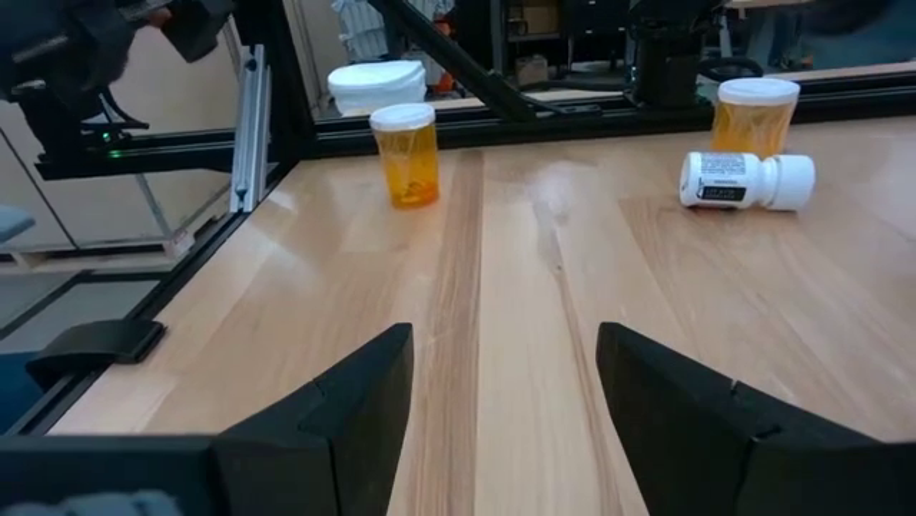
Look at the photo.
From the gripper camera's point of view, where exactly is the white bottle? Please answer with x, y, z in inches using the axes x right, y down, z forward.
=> (6.4, -1.9, 11.1)
